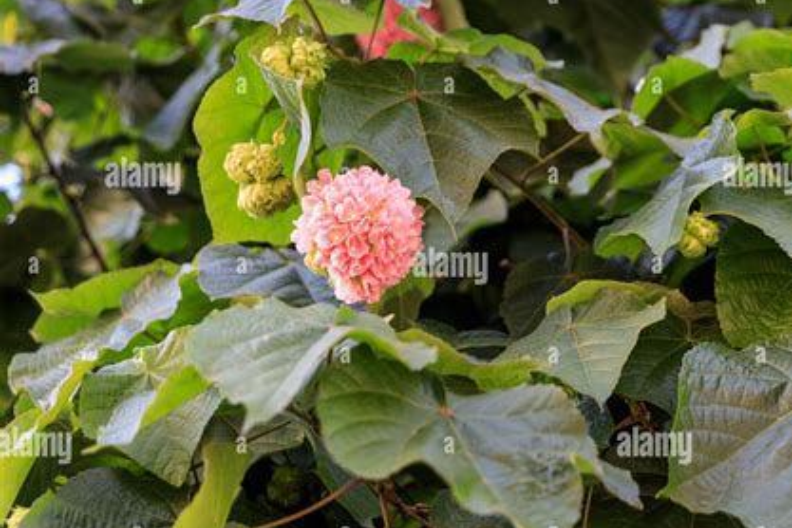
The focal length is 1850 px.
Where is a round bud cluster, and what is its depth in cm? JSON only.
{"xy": [259, 179], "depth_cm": 147.7}
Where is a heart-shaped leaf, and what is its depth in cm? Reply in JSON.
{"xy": [424, 126], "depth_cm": 152.0}
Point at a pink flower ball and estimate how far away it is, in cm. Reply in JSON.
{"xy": [359, 232], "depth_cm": 138.9}
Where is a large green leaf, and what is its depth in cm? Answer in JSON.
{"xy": [466, 443], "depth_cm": 124.9}
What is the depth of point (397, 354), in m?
1.260
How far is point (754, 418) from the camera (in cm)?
137.7
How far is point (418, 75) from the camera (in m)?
1.544
